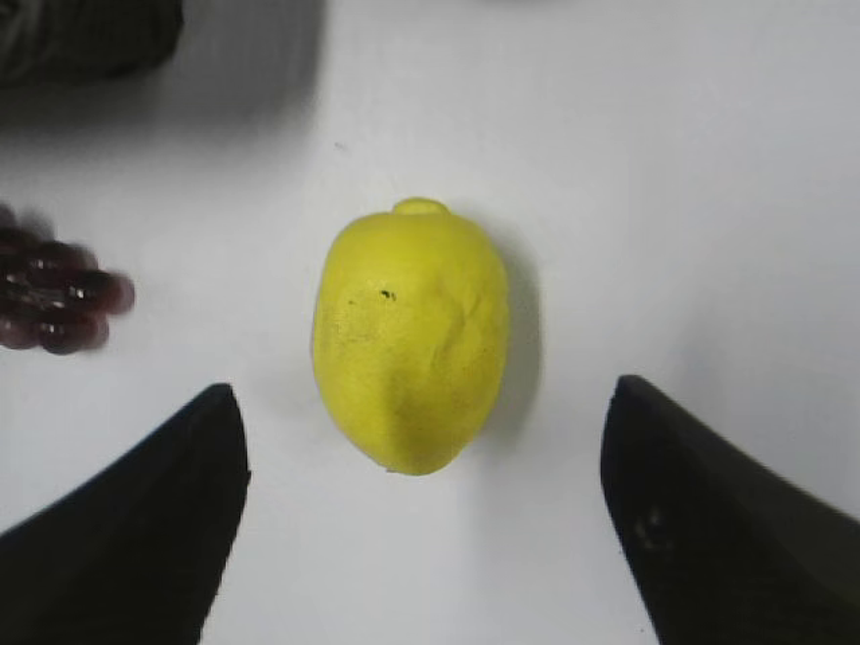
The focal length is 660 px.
By how much, and which way, is the lemon located at <411, 337> off to the side of the gripper (centimeters)?
left: 0.3 centimetres
what's the forward distance to the lemon located at <411, 337> from the fingertips along the gripper's axis
Answer in centimeters.
~5.1 centimetres
